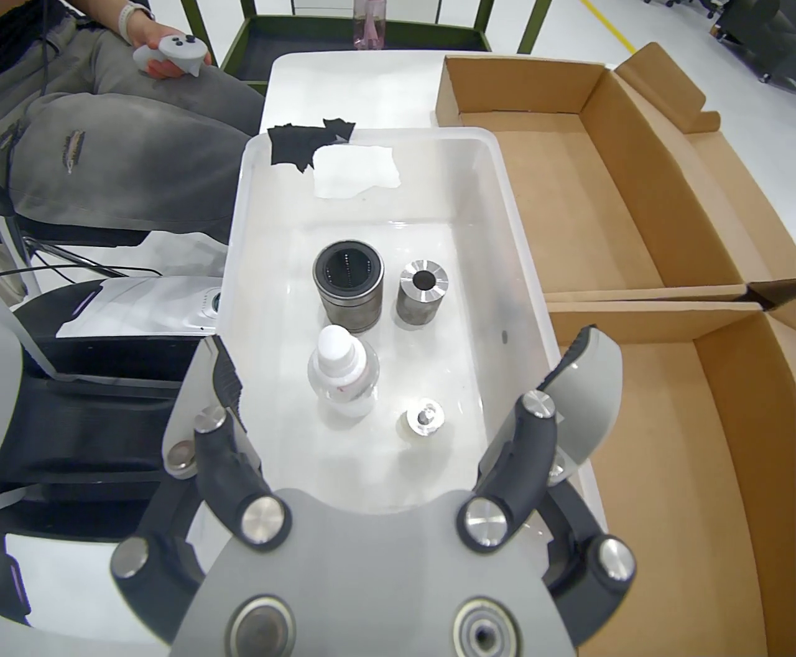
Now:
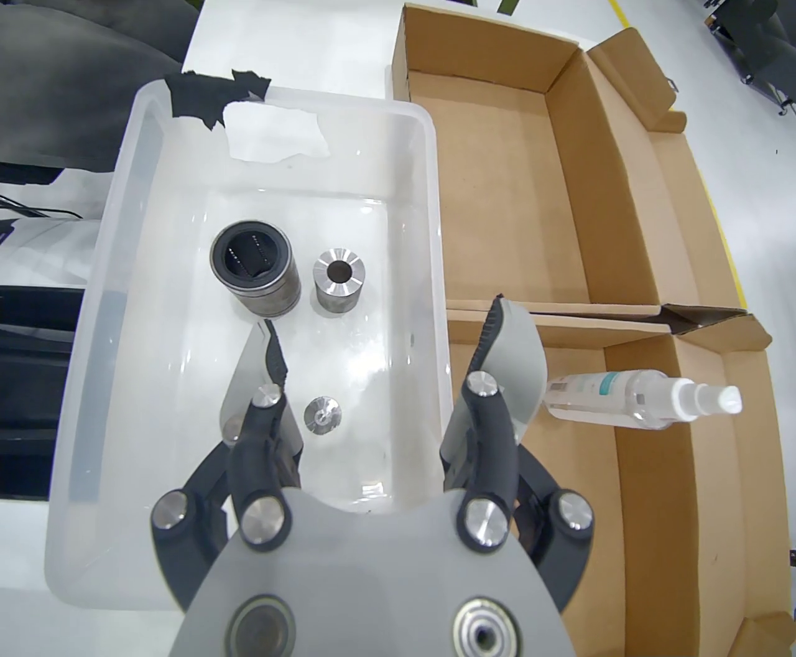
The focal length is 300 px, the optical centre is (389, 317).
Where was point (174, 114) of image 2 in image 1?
[272, 162]
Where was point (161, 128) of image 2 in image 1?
[260, 176]
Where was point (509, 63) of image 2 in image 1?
[542, 91]
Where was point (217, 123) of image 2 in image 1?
[308, 166]
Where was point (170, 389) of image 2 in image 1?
[269, 406]
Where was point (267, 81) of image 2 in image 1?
[352, 124]
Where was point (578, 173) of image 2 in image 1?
[628, 176]
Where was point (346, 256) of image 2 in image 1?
[428, 266]
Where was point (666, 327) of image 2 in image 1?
[757, 305]
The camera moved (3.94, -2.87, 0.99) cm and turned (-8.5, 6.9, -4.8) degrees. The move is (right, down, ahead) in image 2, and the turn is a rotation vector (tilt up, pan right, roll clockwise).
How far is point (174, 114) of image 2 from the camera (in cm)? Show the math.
Same point in image 1: (272, 162)
Lens distortion: too large to triangulate
Depth ≈ 19.8 cm
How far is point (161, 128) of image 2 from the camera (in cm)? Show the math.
Same point in image 1: (260, 176)
Lens distortion: too large to triangulate
Depth ≈ 19.6 cm
